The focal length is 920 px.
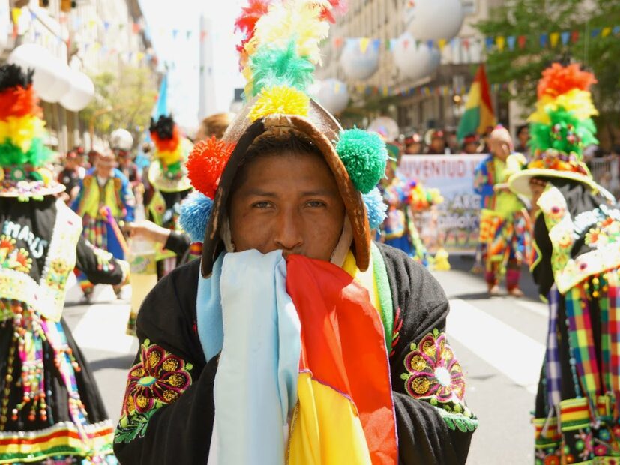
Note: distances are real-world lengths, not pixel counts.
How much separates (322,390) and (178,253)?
3037 millimetres

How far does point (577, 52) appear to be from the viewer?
926 inches

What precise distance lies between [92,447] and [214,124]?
208 centimetres

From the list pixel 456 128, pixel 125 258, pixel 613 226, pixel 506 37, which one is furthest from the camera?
pixel 456 128

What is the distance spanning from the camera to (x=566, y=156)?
184 inches

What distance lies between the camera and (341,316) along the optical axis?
200 cm

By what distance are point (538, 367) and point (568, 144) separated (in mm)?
3482

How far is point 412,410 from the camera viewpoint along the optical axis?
206 cm

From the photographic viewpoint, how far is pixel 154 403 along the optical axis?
212 centimetres

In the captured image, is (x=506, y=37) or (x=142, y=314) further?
(x=506, y=37)

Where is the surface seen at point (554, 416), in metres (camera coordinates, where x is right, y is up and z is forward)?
(1.17, -0.88, 4.45)

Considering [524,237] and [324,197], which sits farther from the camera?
[524,237]

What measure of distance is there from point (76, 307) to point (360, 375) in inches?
386

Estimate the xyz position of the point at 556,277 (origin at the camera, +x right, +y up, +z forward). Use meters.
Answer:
(1.18, -0.21, 4.45)

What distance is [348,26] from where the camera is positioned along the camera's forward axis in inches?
2900

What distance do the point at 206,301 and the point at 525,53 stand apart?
2644cm

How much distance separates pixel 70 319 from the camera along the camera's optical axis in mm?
10274

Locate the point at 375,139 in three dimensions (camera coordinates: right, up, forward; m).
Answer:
(0.15, 0.22, 2.14)

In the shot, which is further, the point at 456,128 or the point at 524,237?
the point at 456,128

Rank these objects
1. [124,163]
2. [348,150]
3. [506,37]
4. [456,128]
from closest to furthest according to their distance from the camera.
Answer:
[348,150], [124,163], [506,37], [456,128]

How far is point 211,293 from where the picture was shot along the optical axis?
2.10m

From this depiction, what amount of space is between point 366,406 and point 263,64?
868 millimetres

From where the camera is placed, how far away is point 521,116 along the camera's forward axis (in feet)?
100
